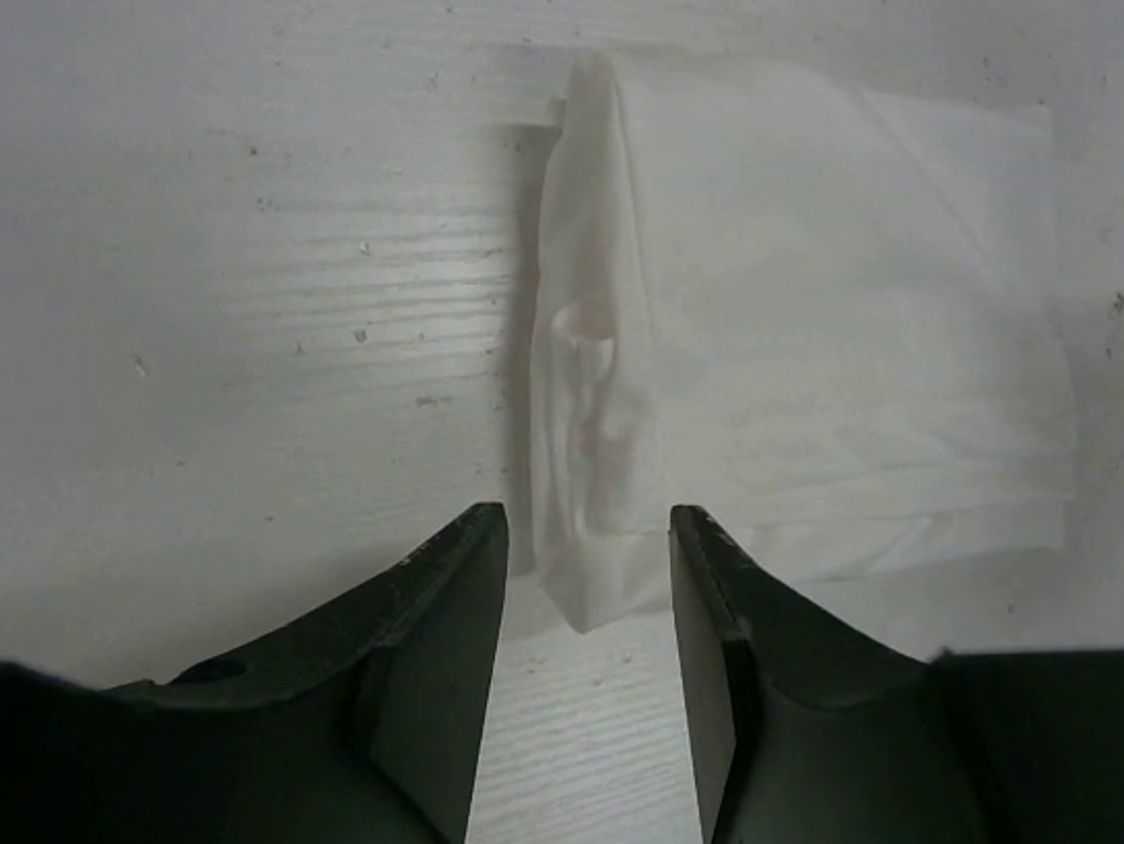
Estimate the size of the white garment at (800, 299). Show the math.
Real span ≈ 12.3 cm
Opposite edges: (796, 69), (805, 579)
Span in pixels = √((805 - 796)² + (579 - 69)²) = 510 px
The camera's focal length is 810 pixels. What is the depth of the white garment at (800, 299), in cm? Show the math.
Distance from the camera = focal length · real span / span in pixels = 810 · 12.3 / 510 = 19.5 cm
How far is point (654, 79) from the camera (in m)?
0.167
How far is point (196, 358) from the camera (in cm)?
16.5
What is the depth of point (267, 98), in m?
0.171
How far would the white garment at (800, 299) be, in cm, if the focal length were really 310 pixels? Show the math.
Distance from the camera = focal length · real span / span in pixels = 310 · 12.3 / 510 = 7.5 cm
